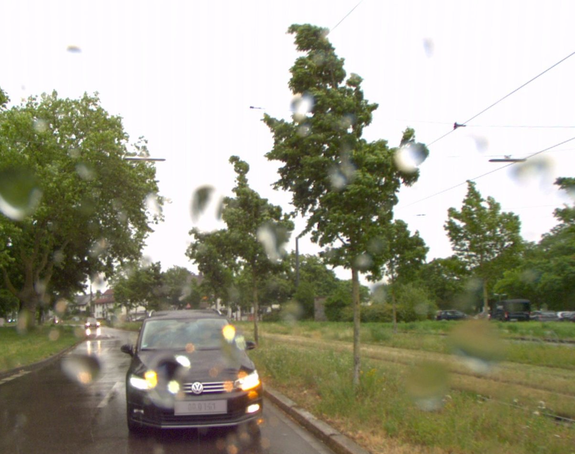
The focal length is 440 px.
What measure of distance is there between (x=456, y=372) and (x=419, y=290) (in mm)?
34166

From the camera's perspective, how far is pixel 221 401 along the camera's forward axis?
490 centimetres

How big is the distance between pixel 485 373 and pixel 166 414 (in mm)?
9128

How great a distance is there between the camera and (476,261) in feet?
64.2

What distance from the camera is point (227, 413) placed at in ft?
15.6

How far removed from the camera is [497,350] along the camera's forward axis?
16.7 metres

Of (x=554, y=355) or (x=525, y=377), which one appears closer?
(x=525, y=377)

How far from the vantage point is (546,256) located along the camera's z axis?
85.9 m

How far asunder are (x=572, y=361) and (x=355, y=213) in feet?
30.4

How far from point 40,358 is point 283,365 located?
420 inches

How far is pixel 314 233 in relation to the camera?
7956mm

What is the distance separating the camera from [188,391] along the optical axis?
4769 millimetres

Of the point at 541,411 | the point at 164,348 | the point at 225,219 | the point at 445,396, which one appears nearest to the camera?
the point at 164,348

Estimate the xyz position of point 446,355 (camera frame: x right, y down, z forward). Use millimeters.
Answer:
(5432, 4697, 16909)

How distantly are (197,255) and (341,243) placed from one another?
536 inches

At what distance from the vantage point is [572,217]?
50.6 ft

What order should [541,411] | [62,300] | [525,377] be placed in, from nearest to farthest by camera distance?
[541,411]
[525,377]
[62,300]

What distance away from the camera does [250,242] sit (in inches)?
555

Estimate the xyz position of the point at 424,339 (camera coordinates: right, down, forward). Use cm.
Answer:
(537, 474, 1940)

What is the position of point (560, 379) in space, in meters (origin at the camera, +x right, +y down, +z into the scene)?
(5.97, 3.57, 11.26)

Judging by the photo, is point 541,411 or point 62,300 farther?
point 62,300

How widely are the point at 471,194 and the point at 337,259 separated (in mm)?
14187

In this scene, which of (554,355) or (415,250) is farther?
(415,250)
